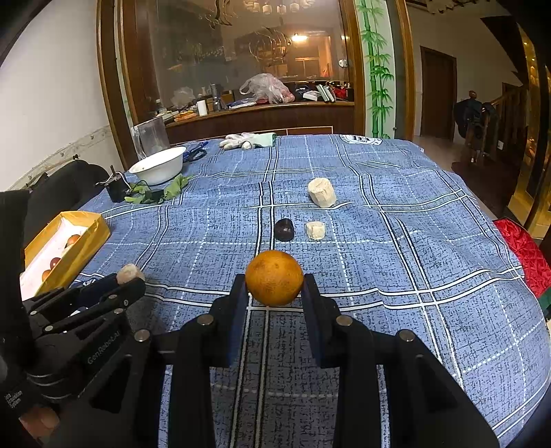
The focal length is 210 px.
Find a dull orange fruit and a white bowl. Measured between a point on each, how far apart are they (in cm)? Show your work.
Dull orange fruit: at (274, 277), depth ≈ 10.5 cm
White bowl: at (157, 168), depth ≈ 39.3 cm
Offset in the image plane ≈ 28.8 cm
Depth offset = 39.3 − 10.5 = 28.8 cm
Distance = √(offset in the image plane² + depth offset²) = √(28.8² + 28.8²) = 40.7 cm
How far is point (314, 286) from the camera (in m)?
0.10
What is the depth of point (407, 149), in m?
0.44
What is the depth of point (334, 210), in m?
0.27
